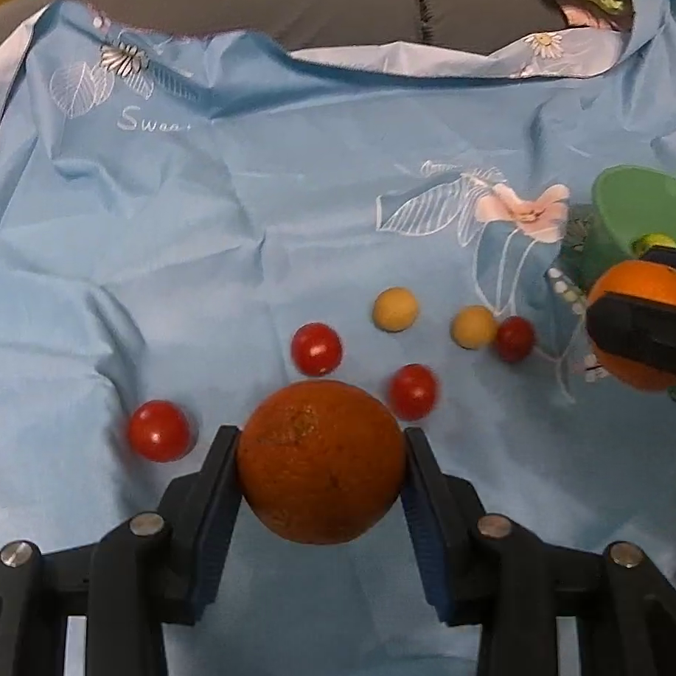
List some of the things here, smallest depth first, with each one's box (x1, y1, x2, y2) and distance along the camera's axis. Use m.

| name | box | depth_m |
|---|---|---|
| red cherry tomato | [126, 400, 192, 462] | 0.201 |
| red cherry tomato | [388, 364, 439, 422] | 0.221 |
| red cherry tomato | [291, 322, 343, 377] | 0.239 |
| red cherry tomato | [495, 316, 535, 363] | 0.247 |
| small yellow ball | [450, 305, 498, 349] | 0.256 |
| small yellow ball | [372, 287, 419, 332] | 0.262 |

